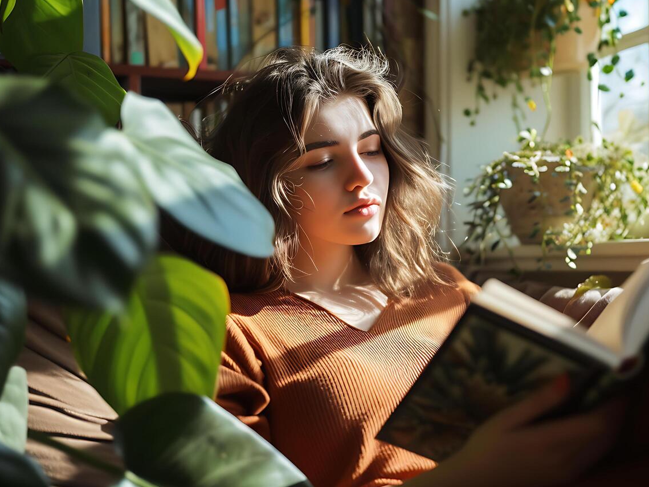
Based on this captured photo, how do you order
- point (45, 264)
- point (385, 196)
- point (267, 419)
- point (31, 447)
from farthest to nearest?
point (385, 196) > point (267, 419) > point (31, 447) > point (45, 264)

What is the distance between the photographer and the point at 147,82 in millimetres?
2254

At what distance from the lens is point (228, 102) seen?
1581 millimetres

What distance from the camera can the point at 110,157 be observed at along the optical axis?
1.35 feet

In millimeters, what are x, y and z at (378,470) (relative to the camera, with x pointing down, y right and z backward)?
(317, 75, -1086)

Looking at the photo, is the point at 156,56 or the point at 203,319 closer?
the point at 203,319

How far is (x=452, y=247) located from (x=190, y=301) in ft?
5.19

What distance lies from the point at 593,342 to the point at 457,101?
65.3 inches

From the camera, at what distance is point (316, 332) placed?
4.13ft

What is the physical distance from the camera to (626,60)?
2017 millimetres

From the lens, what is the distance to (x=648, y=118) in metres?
1.93

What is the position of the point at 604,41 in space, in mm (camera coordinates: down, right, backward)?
(-499, 693, -1910)

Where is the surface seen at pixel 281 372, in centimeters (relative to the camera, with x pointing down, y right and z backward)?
(19, -6, -119)

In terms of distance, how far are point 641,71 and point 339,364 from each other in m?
1.27

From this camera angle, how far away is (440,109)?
2150mm

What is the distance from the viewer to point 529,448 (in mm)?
667

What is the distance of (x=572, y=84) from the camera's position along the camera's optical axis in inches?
85.1

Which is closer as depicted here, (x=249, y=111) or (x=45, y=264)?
(x=45, y=264)

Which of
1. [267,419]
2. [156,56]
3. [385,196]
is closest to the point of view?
[267,419]

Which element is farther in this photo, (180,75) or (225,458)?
(180,75)

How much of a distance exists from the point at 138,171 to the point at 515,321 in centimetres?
32

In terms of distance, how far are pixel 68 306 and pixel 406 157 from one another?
1.18 m

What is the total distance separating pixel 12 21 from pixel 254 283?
2.01ft
